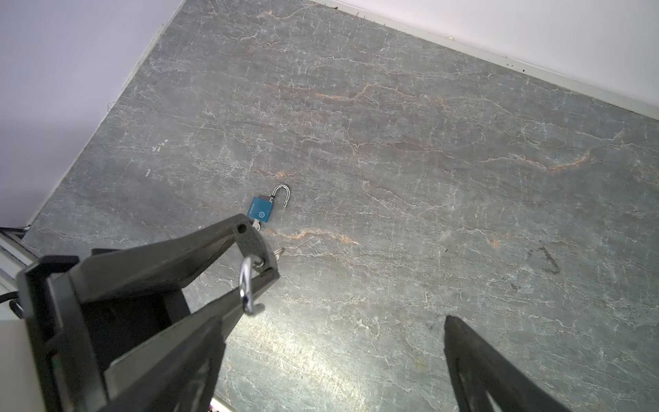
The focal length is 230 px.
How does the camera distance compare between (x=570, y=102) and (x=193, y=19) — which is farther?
(x=193, y=19)

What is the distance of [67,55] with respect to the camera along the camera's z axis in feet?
1.447

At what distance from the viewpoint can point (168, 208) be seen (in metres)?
0.441

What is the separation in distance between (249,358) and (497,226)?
451 millimetres

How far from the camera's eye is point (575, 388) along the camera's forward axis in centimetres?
32.4

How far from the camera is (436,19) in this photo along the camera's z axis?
46.3cm

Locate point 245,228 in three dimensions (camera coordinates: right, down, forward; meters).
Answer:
(-0.051, 0.017, 0.136)

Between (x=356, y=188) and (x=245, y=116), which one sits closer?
(x=356, y=188)

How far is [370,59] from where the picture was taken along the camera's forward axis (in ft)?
1.540

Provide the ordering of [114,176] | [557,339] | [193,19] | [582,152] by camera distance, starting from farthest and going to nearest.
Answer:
[193,19], [114,176], [582,152], [557,339]

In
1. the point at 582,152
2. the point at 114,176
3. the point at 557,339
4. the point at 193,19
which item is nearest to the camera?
the point at 557,339

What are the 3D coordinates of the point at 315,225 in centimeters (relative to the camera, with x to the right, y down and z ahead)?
(-3.0, 4.4, 40.7)

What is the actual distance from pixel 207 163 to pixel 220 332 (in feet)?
1.385

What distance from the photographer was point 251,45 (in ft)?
1.660

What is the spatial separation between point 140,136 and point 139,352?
1.731 feet

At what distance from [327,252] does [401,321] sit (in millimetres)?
154

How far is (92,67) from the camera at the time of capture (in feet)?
1.556

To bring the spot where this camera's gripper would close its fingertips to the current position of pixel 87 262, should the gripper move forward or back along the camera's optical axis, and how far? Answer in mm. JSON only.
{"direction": "forward", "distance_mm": 19}

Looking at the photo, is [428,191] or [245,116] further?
[245,116]

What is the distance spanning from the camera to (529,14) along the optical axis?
38.8 centimetres

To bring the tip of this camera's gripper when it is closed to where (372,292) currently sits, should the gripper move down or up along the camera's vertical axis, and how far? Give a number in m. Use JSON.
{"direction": "down", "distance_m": 0.092}

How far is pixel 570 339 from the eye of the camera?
1.106ft

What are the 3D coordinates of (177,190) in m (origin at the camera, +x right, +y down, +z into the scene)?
(-0.301, -0.015, 0.447)

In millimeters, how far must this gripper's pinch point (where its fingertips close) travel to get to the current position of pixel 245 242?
67

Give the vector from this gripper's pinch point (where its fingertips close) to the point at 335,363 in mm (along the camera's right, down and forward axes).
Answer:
(4, 190, 264)

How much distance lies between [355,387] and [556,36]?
637 millimetres

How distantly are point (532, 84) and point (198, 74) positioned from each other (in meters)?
0.668
